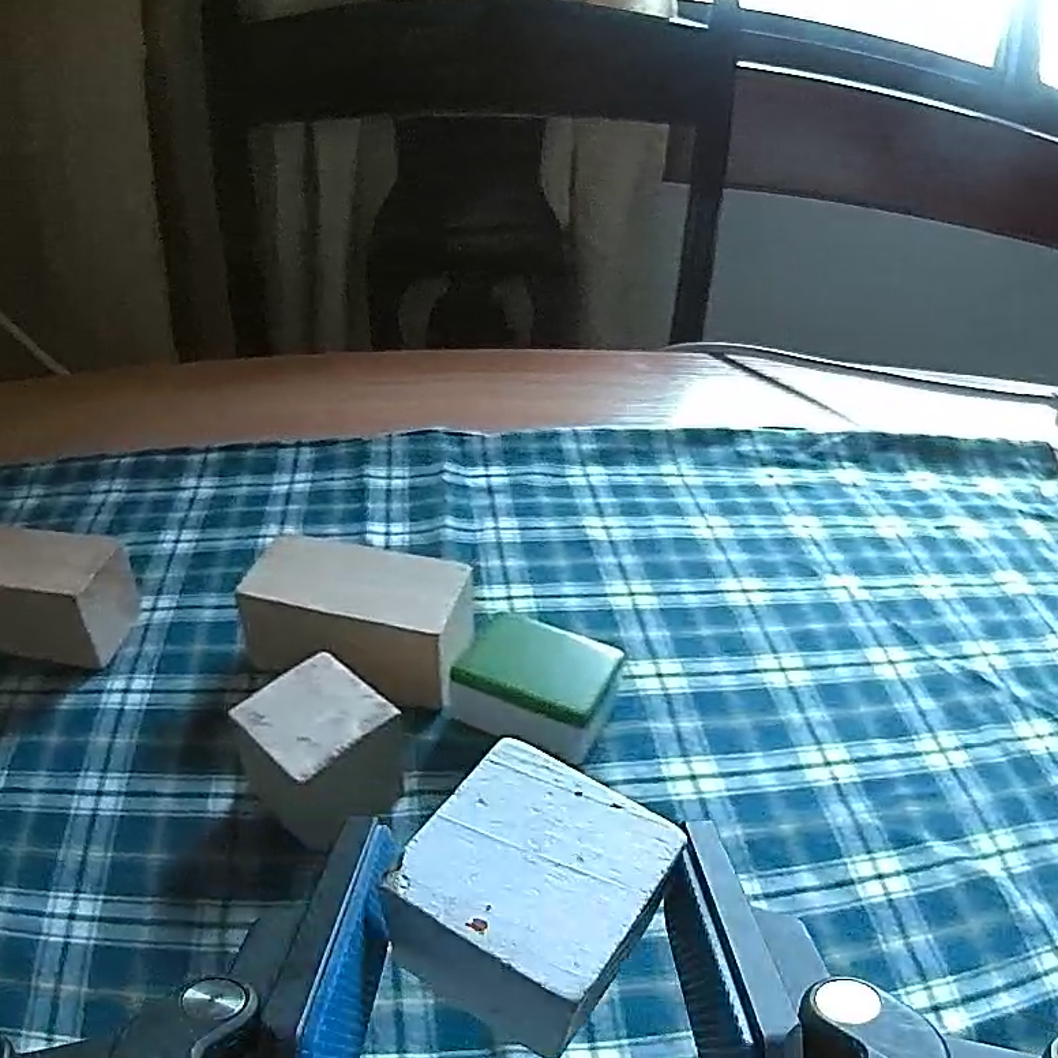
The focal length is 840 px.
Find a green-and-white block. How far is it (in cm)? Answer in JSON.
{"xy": [540, 683], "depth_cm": 21.1}
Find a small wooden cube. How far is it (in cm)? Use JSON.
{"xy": [26, 591], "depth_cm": 21.7}
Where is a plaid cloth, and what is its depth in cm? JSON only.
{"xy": [957, 727], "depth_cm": 22.9}
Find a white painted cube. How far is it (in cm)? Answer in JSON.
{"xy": [518, 899], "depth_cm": 9.9}
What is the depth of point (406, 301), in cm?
62.3
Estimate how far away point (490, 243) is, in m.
0.601
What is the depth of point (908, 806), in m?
0.206
